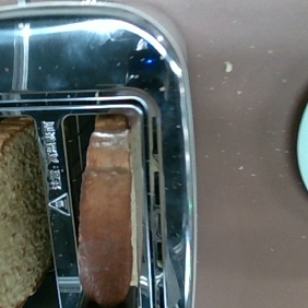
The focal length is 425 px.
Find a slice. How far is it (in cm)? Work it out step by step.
Pixel: (108, 210)
Edge pixels: (80, 210), (131, 210)
Span in the image = 131 - 80 = 51 px
Real span ≈ 1.6 cm
Depth = focal length × real span / span in the image = 425 × 1.6 / 51 = 13.3 cm
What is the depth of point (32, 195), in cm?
26.7
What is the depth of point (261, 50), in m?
0.380
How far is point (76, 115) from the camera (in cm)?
22.9
